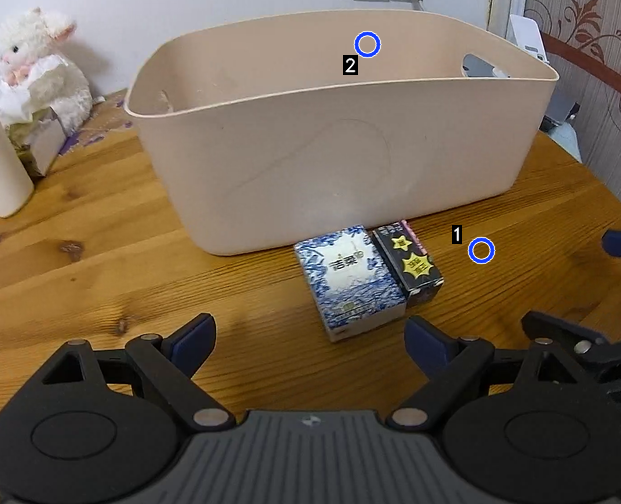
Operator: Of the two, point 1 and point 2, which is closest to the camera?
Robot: Point 1 is closest.
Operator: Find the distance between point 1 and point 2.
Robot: They're about 240 millimetres apart.
